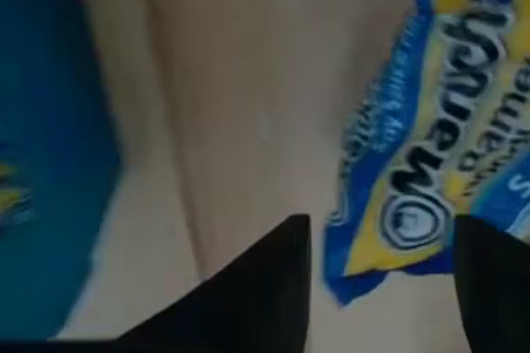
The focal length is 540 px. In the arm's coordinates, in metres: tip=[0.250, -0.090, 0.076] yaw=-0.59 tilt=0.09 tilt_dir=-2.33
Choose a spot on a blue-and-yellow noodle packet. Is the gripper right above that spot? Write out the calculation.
Blue-and-yellow noodle packet: at (509, 130)
Where the gripper would land: (381, 157)
Error right in the image: about 0.033 m
Error up in the image: about 0.010 m
Image right, in the arm's axes = (cos(yaw), sin(yaw)) = (cos(-0.59), sin(-0.59)) = (0.831, -0.556)
Image up, in the arm's axes = (-sin(yaw), cos(yaw)) = (0.556, 0.831)
Move = error right * image right + error up * image up = 0.033 * (0.831, -0.556) + 0.010 * (0.556, 0.831) = (0.033, -0.010) m
Target = tip + move = (0.250, -0.090) + (0.033, -0.010) = (0.283, -0.100) m
Distance to move = sqrt(0.033^2 + (-0.010)^2) = 0.034 m
Lined up (within 0.02 m)? 0.034 >= 0.02, so no
